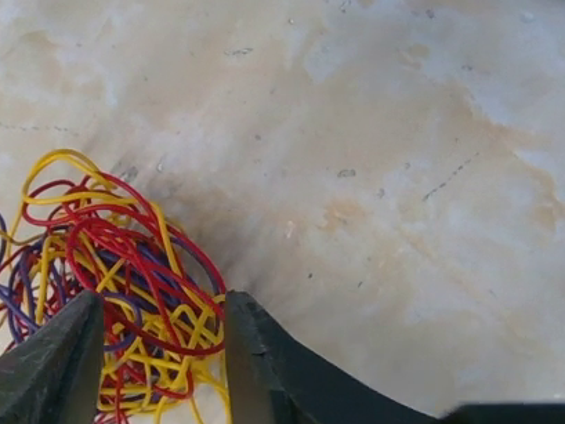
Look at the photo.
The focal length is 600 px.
Question: Measure pixel <478, 155> to pixel <206, 29>, straight line. Use inches. Return JSON.
Answer: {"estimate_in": 4.3}

Question: Compute the depth of pixel <315, 22> in camera coordinates. Use inches. Return JSON.
Answer: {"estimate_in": 8.5}

Question: the depth at pixel <478, 155>, in inches? Return JSON.
Answer: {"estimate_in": 7.8}

Question: What's the camera depth reading for pixel <546, 174>, in inches? Return JSON.
Answer: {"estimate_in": 7.5}

